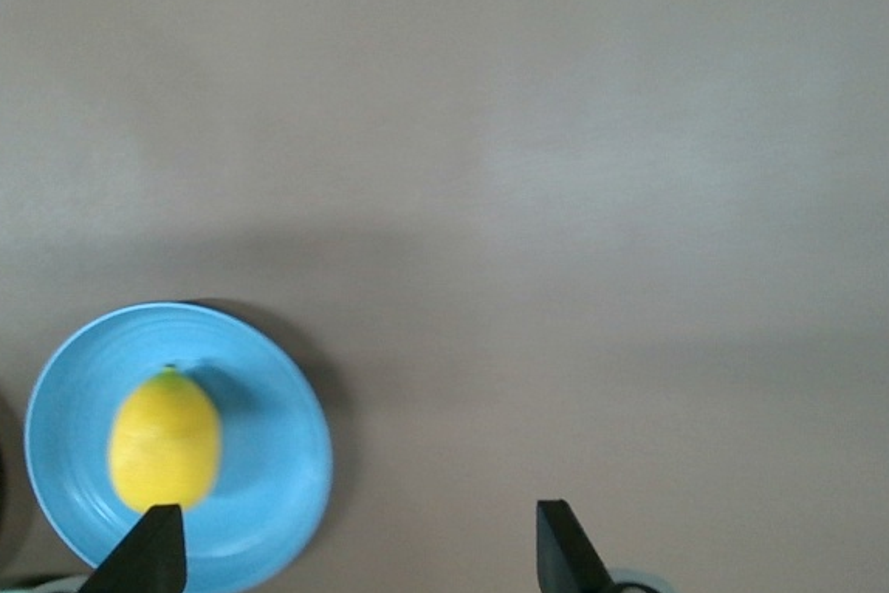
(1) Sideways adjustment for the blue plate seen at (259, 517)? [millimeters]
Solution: left: 80 mm
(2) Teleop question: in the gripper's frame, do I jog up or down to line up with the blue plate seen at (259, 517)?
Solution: down
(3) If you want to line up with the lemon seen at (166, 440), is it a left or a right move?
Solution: left
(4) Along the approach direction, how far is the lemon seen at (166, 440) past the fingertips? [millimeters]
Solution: about 160 mm
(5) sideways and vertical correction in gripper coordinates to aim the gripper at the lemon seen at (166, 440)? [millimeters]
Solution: left: 116 mm, down: 40 mm
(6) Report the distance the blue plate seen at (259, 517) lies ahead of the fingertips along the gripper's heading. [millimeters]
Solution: about 213 mm
